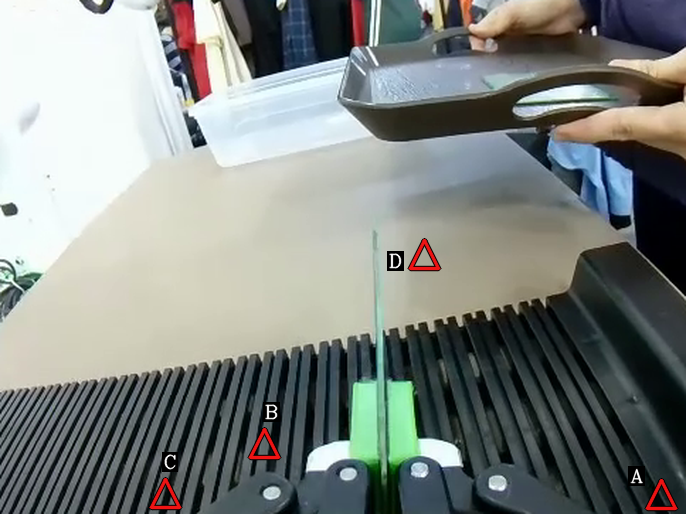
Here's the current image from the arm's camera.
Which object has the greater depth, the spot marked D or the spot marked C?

the spot marked D

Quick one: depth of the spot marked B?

9 in

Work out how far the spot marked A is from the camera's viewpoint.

6 in

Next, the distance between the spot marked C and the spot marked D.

10 in

